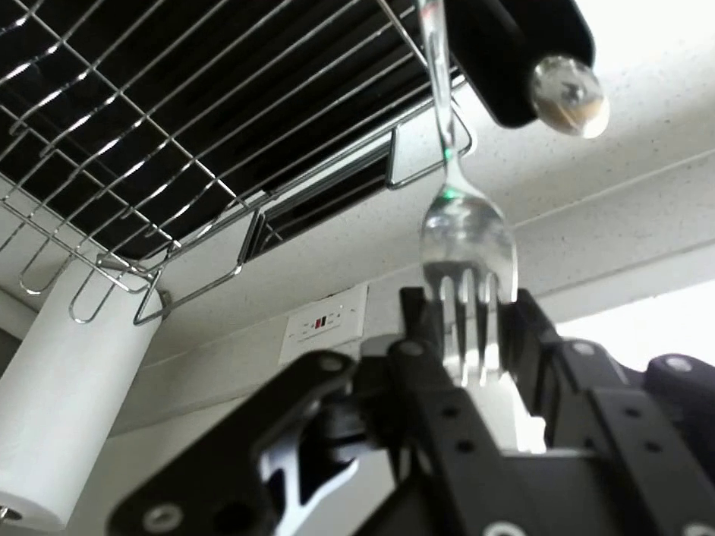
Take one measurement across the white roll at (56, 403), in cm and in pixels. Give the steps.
Real size ≈ 12.5 cm
Endpoints: (3, 376), (108, 430)
Size in the image = √((108 − 3)² + (430 − 376)²) = 118 px
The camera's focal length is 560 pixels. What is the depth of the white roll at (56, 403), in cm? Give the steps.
Distance from the camera = focal length × real size ÷ size in the image = 560 × 12.5 ÷ 118 = 59.3 cm
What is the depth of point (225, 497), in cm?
8.3
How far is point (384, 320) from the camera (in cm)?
62.6
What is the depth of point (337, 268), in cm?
67.4
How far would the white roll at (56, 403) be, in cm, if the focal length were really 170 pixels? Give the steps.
Distance from the camera = focal length × real size ÷ size in the image = 170 × 12.5 ÷ 118 = 18.0 cm
